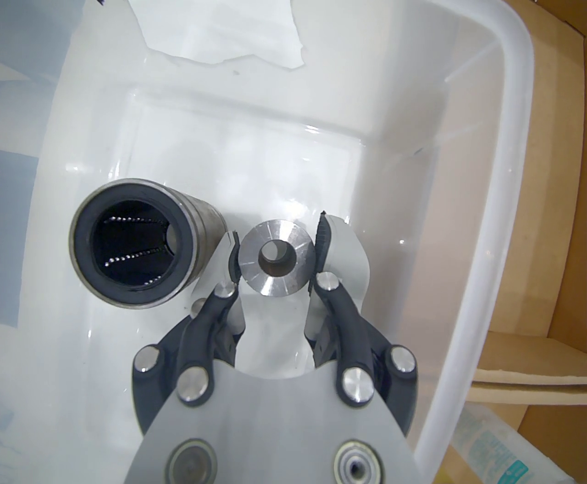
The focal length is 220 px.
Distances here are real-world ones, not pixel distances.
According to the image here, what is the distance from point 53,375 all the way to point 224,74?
0.242 meters

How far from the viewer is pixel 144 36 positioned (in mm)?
101

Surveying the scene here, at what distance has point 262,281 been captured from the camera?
10.5 centimetres

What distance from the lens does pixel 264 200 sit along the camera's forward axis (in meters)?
0.156

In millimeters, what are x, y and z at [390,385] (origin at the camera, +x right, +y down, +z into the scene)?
(31, 45, 62)

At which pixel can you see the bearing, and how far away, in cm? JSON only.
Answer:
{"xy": [202, 221], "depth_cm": 9.8}

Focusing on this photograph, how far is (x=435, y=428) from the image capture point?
68 millimetres

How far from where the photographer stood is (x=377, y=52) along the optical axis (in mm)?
88

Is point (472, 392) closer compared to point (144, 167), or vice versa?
point (472, 392)

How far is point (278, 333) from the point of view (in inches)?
6.39

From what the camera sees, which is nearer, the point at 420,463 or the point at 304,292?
the point at 420,463

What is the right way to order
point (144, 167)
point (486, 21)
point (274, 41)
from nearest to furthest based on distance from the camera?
point (486, 21) → point (274, 41) → point (144, 167)

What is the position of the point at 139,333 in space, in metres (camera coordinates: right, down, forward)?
(-0.106, 0.073, 0.154)

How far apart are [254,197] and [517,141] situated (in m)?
0.134

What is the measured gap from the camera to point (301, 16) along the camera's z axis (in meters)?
0.079

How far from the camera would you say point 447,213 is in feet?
0.265

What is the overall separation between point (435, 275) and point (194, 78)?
0.543ft

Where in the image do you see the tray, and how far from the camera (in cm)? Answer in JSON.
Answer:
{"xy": [508, 138], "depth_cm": 6.5}

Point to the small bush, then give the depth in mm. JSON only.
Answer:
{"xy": [295, 264], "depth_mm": 106}

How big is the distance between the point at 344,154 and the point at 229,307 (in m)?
0.129
